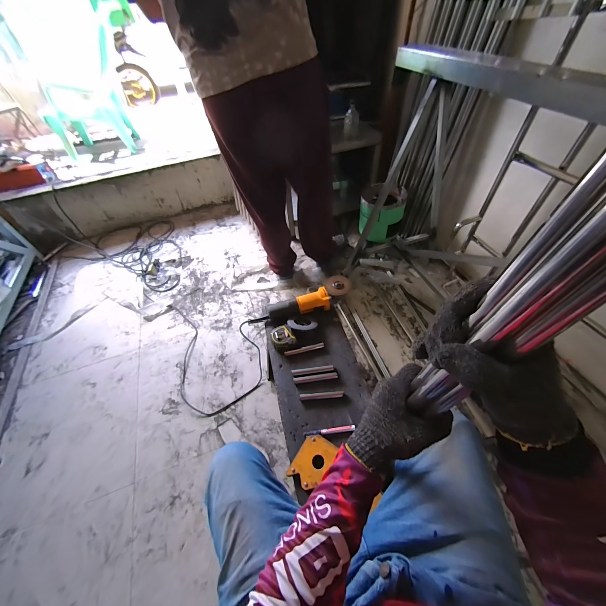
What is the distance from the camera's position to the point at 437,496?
18.29 inches

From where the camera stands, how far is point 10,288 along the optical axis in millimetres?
1337

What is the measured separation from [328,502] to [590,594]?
245 millimetres

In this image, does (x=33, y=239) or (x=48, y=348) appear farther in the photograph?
(x=33, y=239)

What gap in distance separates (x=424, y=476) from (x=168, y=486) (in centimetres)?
89.9

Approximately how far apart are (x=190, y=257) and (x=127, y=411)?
0.98 m

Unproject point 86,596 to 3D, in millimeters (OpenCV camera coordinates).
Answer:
(-642, 868, 759)

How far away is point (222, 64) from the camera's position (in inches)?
28.66

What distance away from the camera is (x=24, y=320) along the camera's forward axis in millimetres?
1416

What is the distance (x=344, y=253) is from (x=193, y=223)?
117.0 cm

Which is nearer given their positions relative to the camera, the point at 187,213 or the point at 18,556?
the point at 18,556

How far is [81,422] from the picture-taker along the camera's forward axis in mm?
1068

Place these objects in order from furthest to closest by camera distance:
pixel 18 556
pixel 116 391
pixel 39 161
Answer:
pixel 39 161 → pixel 116 391 → pixel 18 556

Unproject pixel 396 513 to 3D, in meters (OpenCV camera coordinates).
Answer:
(0.167, 0.377, 0.459)

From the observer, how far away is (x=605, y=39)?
710mm

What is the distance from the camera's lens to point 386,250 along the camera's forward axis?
1.54m

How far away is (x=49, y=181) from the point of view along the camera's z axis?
5.484ft

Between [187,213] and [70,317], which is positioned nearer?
[70,317]

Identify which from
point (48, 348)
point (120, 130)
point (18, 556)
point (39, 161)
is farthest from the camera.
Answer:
point (120, 130)

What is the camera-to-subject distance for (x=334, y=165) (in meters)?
1.62

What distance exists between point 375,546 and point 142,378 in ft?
3.79

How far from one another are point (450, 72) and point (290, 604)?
117.0cm

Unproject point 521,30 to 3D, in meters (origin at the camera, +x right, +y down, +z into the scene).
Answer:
(0.737, -0.920, 0.867)
